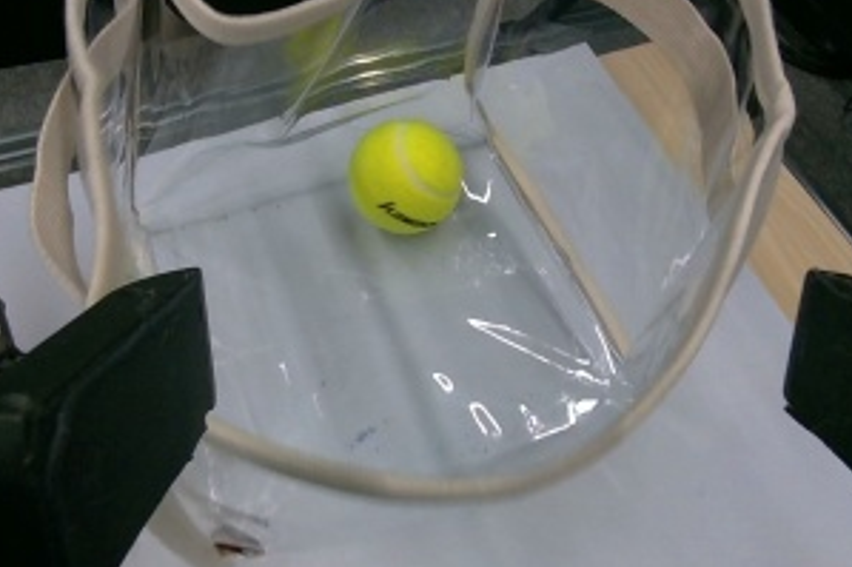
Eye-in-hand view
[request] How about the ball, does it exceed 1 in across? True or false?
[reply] true
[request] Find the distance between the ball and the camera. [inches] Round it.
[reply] about 14 in
